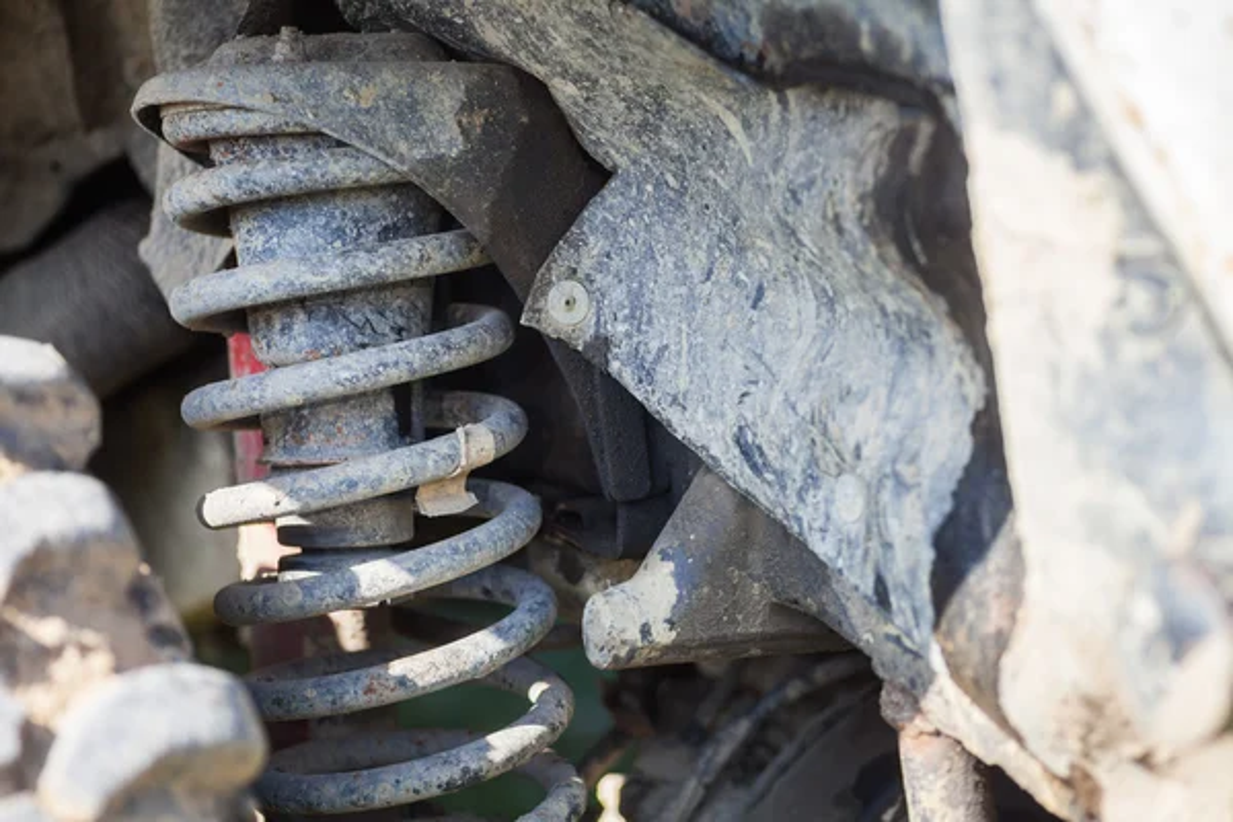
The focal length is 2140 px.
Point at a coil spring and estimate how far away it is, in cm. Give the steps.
Pixel: (364, 486)
Opposite edges: (284, 35), (451, 788)
Span in the image = √((451 - 284)² + (788 - 35)²) = 771 px
Actual span ≈ 34.0 cm
Depth = focal length × actual span / span in the image = 2140 × 34.0 / 771 = 94.4 cm
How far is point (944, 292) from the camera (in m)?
0.800
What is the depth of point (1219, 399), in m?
0.689
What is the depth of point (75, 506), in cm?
72.2
